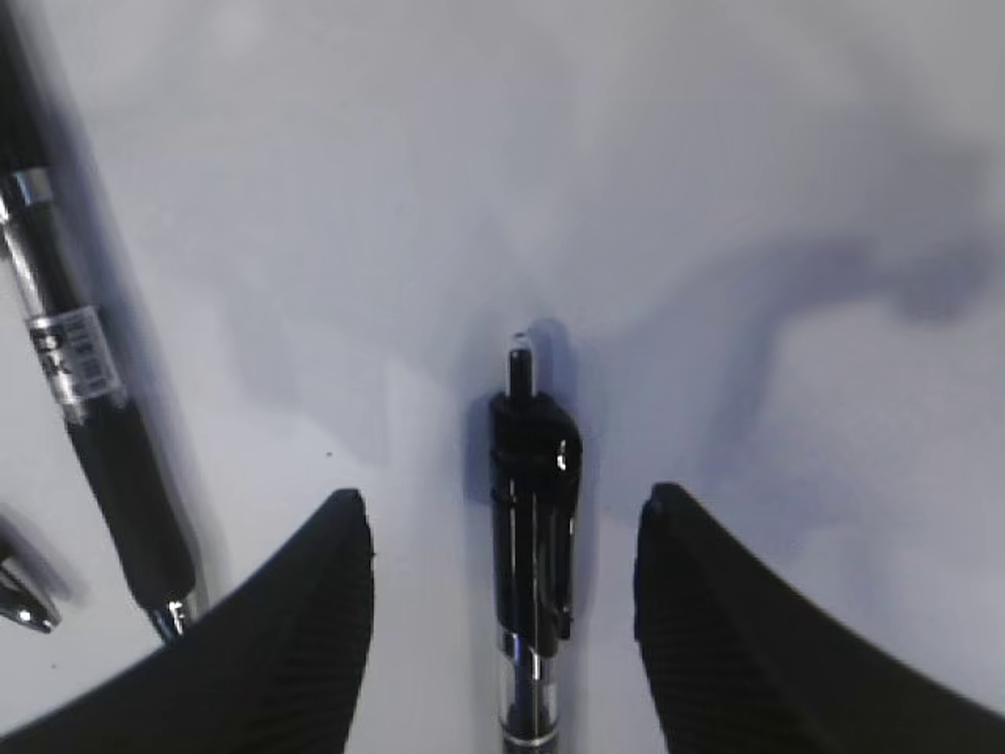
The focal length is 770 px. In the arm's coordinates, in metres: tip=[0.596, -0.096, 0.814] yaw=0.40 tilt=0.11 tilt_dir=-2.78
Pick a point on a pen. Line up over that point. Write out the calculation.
Pen: pixel (102, 417)
Spot straight below the gripper: (504, 473)
Gap right in the image ≈ -0.070 m
Gap up in the image ≈ 0.007 m
Image right, in the arm's axes = (cos(yaw), sin(yaw)) = (cos(0.40), sin(0.40)) = (0.921, 0.389)
Image up, in the arm's axes = (-sin(yaw), cos(yaw)) = (-0.389, 0.921)
Move = gap right × image right + gap up × image up = -0.070 × (0.921, 0.389) + 0.007 × (-0.389, 0.921) = (-0.067, -0.021) m
Target = tip + move = (0.596, -0.096) + (-0.067, -0.021) = (0.529, -0.117) m
Distance to move = √((-0.067)² + (-0.021)²) = 0.070 m
Lined up before the move (within 0.02 m)? 0.070 ≥ 0.02, so no
